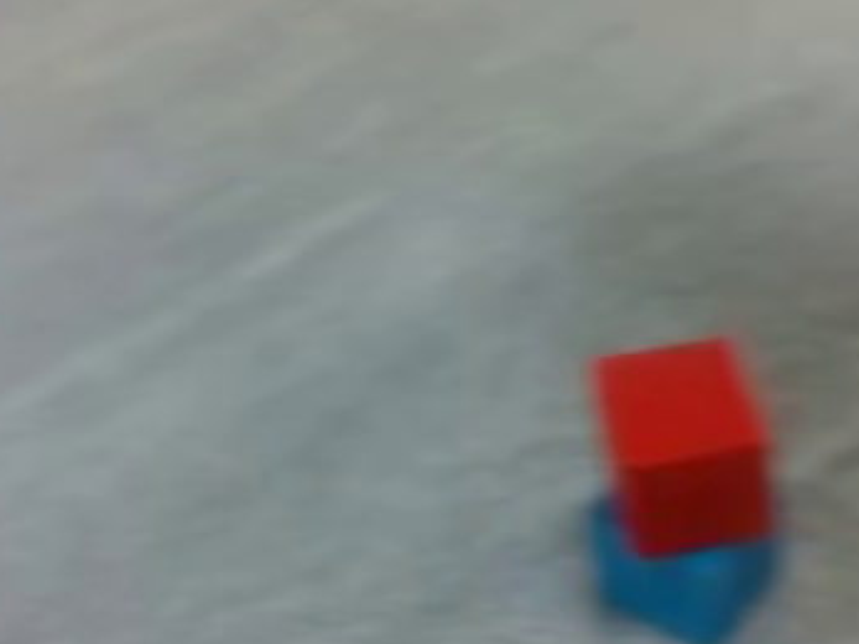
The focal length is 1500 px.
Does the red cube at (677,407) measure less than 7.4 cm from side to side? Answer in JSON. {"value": true}
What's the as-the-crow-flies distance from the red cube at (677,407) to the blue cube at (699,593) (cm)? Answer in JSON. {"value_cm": 5.1}
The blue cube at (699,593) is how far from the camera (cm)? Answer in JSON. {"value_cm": 39.3}
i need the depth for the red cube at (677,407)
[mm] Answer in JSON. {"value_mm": 378}
